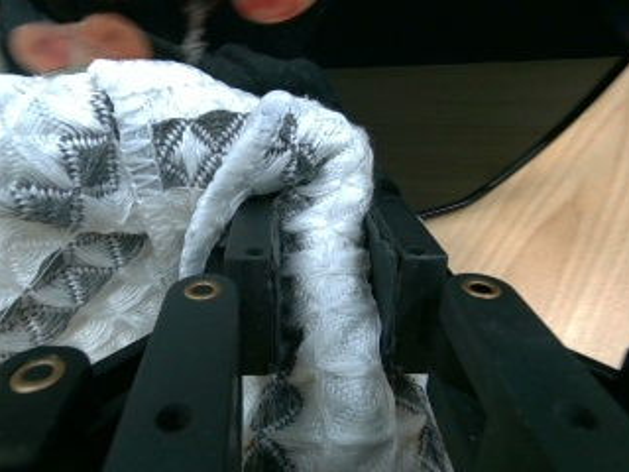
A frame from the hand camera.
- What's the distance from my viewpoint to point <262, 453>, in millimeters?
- 78mm
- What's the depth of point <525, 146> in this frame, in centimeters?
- 15.2cm
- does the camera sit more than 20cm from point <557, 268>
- no
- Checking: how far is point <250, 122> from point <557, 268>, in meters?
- 0.098m
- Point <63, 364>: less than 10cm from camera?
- yes
